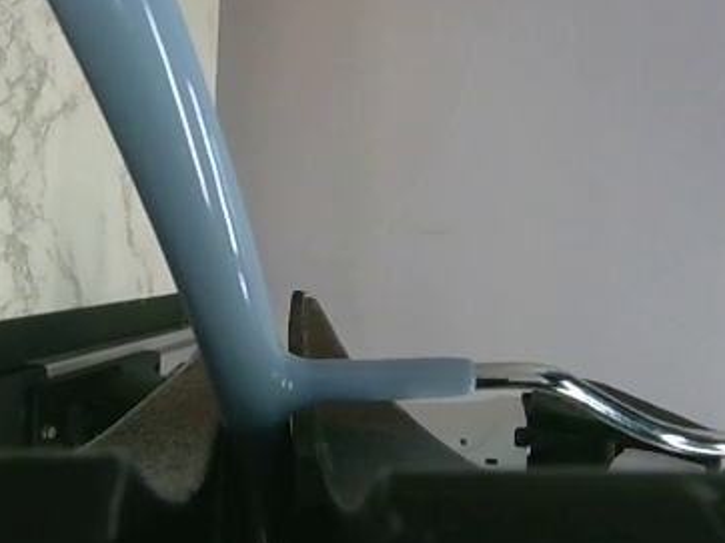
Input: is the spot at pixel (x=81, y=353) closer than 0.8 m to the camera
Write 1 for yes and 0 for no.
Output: 1
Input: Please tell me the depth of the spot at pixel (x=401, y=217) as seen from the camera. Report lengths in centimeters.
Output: around 87.2 cm
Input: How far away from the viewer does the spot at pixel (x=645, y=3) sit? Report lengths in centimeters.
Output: around 81.7 cm
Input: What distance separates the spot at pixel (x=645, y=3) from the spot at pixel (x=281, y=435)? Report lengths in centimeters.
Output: around 84.2 cm
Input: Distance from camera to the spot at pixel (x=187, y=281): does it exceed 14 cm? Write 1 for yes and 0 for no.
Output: 0
